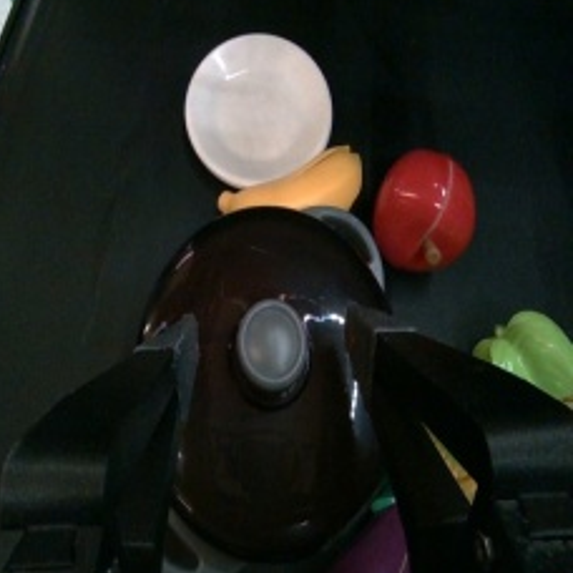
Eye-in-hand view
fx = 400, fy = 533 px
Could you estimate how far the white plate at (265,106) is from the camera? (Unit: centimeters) 28.1 centimeters
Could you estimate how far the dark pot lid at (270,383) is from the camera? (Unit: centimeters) 12.7 centimeters
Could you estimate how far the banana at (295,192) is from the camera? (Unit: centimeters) 23.4 centimeters
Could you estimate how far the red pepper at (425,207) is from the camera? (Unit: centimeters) 21.1 centimeters
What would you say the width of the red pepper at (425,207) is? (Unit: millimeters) 53 millimeters
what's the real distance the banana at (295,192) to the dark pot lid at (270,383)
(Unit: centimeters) 12.6 centimeters
